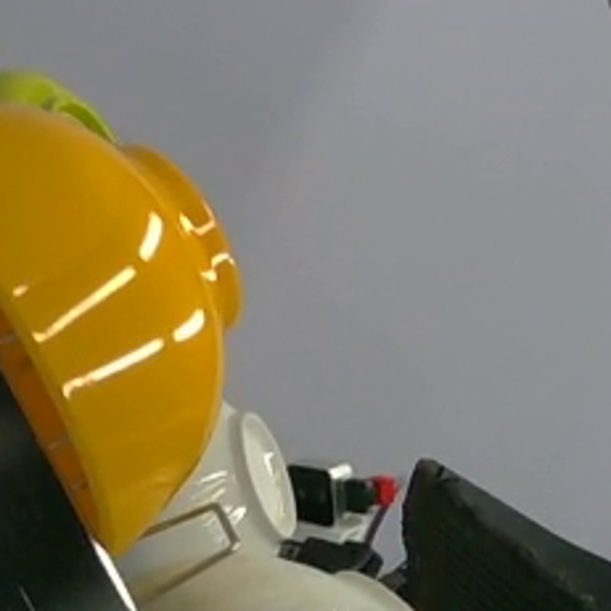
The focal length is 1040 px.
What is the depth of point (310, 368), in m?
0.995
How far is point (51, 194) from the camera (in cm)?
20.8
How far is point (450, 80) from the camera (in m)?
0.951
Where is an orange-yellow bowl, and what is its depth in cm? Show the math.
Position in the image: (88, 257)
Opposite edges: (7, 104), (197, 461)
Size in pixels = sqrt((197 - 7)^2 + (461 - 104)^2) = 404 px
Actual size ≈ 8.7 cm
Depth = focal length * actual size / size in pixels = 1040 * 8.7 / 404 = 22.4 cm
